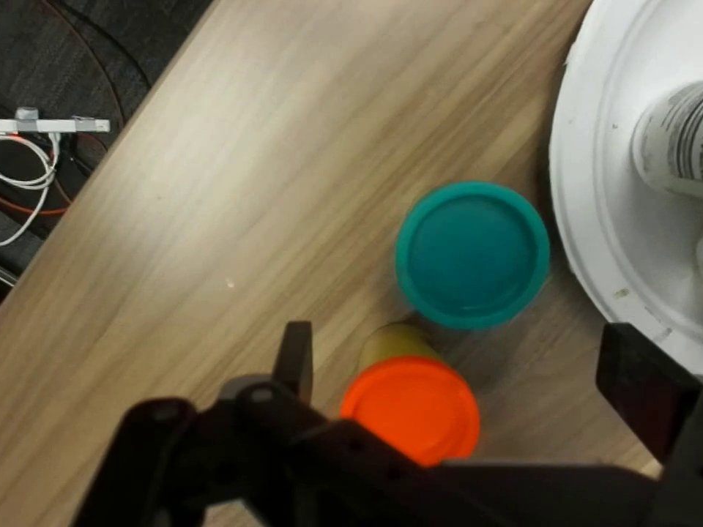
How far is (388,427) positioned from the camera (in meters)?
0.197

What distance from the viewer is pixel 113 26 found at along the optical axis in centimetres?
121.8

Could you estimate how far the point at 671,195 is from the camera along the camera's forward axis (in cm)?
21.8

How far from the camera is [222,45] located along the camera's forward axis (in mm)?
214

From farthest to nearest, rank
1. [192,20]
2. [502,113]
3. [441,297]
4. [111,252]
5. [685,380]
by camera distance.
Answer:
[192,20] → [111,252] → [502,113] → [441,297] → [685,380]

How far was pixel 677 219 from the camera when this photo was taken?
0.223 meters

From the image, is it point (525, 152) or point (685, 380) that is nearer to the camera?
point (685, 380)

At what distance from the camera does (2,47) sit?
1.242 m

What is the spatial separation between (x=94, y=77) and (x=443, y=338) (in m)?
1.280

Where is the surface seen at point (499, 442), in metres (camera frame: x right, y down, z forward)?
(0.071, 0.086, 0.257)

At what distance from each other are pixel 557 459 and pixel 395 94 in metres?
0.187

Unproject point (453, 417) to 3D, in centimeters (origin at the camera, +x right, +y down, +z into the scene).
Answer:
(3.7, 5.6, 19.3)

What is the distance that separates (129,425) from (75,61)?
1.376m

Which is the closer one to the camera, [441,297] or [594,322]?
[441,297]

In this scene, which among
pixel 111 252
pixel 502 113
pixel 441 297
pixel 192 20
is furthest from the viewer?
pixel 192 20

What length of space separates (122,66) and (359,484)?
1.362 m

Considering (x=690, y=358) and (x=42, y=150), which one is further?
(x=42, y=150)

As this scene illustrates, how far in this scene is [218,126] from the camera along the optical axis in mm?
222

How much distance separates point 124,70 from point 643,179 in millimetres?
1276

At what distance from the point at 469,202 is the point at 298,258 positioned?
0.088 meters

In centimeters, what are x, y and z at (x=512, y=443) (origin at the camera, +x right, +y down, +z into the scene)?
(7.7, 8.7, 25.7)

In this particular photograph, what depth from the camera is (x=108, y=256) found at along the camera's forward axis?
0.783ft

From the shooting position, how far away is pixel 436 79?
214 mm
